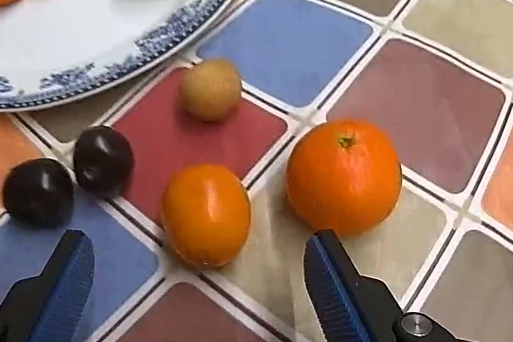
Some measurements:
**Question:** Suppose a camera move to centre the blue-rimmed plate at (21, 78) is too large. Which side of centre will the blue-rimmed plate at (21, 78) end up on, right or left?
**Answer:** right

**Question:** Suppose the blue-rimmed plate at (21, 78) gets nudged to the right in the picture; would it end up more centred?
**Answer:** yes

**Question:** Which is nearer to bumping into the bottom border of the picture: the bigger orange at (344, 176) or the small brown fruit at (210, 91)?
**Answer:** the bigger orange

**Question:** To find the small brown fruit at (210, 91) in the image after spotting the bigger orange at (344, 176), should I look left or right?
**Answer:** left

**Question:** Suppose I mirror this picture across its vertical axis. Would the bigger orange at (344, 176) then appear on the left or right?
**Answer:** left

